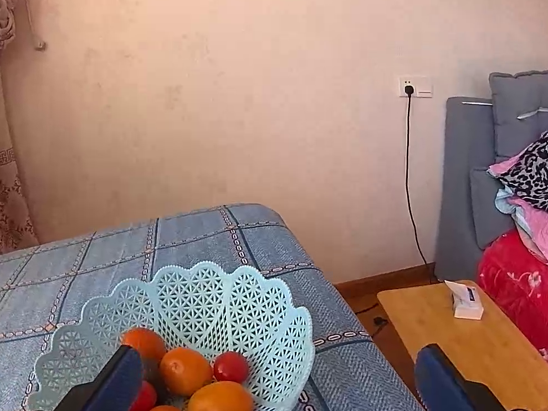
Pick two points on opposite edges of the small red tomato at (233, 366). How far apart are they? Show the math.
Real span: about 2.7 cm
Endpoints: (212, 364), (248, 368)
Span in pixels = sqrt((248 - 212)^2 + (368 - 364)^2) = 36 px
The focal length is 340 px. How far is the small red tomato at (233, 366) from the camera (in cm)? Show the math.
Depth = focal length * real span / span in pixels = 340 * 2.7 / 36 = 25.5 cm
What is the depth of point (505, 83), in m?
0.989
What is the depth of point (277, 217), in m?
0.547
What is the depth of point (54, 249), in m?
0.524
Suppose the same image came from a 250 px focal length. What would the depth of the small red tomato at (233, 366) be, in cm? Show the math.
Depth = focal length * real span / span in pixels = 250 * 2.7 / 36 = 18.8 cm
